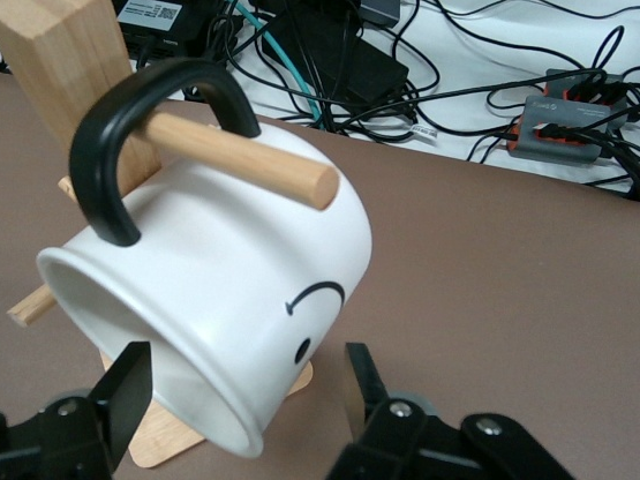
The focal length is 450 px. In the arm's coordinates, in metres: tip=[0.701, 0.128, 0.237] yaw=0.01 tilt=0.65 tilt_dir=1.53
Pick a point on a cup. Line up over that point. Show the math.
Cup: pixel (231, 320)
Where the gripper would land: (246, 377)
Error right in the picture ~ -0.004 m
Error up in the picture ~ 0.006 m
Picture right, in the arm's axes = (cos(yaw), sin(yaw)) = (cos(0.01), sin(0.01)) = (1.000, 0.010)
Picture up, in the arm's axes = (-sin(yaw), cos(yaw)) = (-0.010, 1.000)
Move = error right * picture right + error up * picture up = -0.004 * (1.000, 0.010) + 0.006 * (-0.010, 1.000) = (-0.004, 0.006) m
Goal = tip + move = (0.701, 0.128) + (-0.004, 0.006) = (0.697, 0.134) m
Length of the move = sqrt((-0.004)**2 + 0.006**2) = 0.007 m
Lined up to begin with (within 0.02 m)? 0.007 < 0.02, so yes
